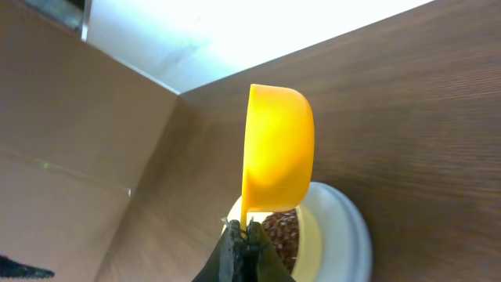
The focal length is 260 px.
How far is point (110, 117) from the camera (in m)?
0.89
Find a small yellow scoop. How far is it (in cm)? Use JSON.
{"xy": [279, 145], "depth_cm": 10.4}
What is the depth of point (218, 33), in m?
0.54
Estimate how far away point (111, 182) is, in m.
0.89
